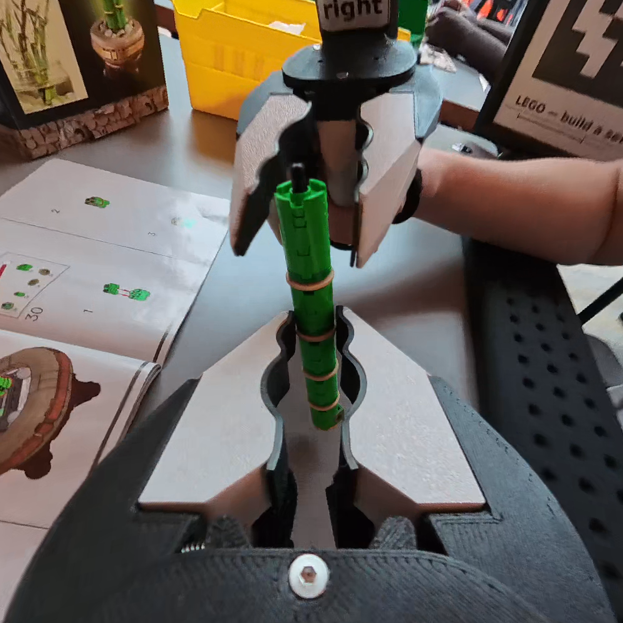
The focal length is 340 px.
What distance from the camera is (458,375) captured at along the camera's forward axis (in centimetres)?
25.1

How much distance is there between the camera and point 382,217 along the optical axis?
132 mm

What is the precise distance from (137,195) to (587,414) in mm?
404

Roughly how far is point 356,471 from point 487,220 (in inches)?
11.81

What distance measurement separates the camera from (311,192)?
10.7 cm

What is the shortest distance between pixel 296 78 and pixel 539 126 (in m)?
0.52

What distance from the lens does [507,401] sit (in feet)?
0.72

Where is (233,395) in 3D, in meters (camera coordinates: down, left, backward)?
(0.023, 0.020, -0.088)

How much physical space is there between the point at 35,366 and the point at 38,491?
0.221ft

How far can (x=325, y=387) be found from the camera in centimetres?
15.2

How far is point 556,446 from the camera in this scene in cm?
19.9

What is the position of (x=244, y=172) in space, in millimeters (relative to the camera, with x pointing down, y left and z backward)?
(-57, 28, -148)

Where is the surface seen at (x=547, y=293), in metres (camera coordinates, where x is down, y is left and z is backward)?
(-0.015, -0.220, -0.309)

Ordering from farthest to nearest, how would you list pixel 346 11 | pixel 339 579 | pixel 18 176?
pixel 18 176
pixel 346 11
pixel 339 579

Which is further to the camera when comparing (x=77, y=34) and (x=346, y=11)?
(x=77, y=34)

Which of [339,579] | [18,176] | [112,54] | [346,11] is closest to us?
[339,579]

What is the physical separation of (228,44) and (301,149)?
318 millimetres

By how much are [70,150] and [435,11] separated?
1.09 metres

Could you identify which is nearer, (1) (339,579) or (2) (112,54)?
(1) (339,579)

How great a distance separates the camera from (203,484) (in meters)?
0.07

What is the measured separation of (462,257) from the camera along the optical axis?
0.36 m

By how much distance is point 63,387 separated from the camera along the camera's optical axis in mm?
181
